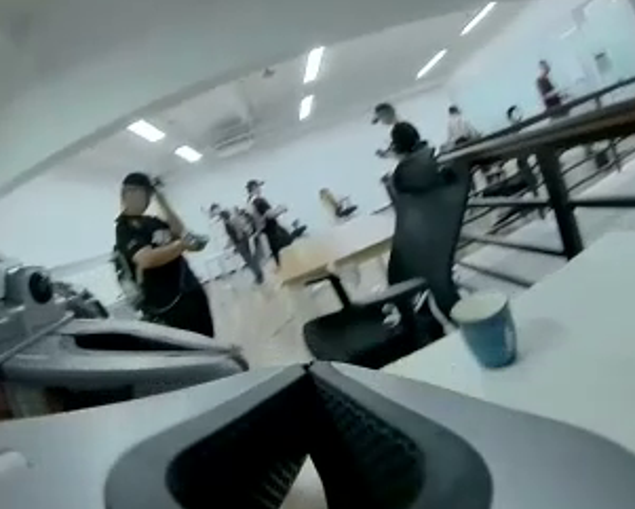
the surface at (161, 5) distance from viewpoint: 1.87 m
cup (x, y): (486, 330)
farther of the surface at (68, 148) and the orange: No orange in view
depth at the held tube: Held tube not found
